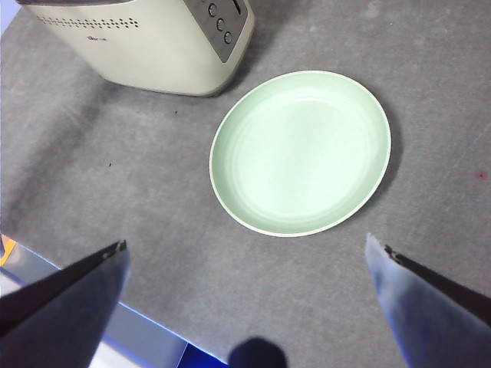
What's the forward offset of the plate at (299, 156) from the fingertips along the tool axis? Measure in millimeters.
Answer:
255 mm or so.
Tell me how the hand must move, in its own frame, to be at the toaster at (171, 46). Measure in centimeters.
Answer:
It's 8.6 cm left, 7.5 cm up and 28.9 cm forward in the gripper's frame.
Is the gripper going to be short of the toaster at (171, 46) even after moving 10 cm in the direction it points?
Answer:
yep
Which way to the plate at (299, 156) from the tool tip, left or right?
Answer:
For the plate at (299, 156), it's right.
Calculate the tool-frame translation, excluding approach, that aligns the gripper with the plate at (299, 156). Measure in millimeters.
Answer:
The alignment correction needed for the plate at (299, 156) in gripper coordinates is 54 mm right and 40 mm down.
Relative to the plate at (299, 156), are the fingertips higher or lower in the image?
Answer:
The fingertips are lower in the image.
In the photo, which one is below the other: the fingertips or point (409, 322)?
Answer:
In the photo, point (409, 322) is below the fingertips.
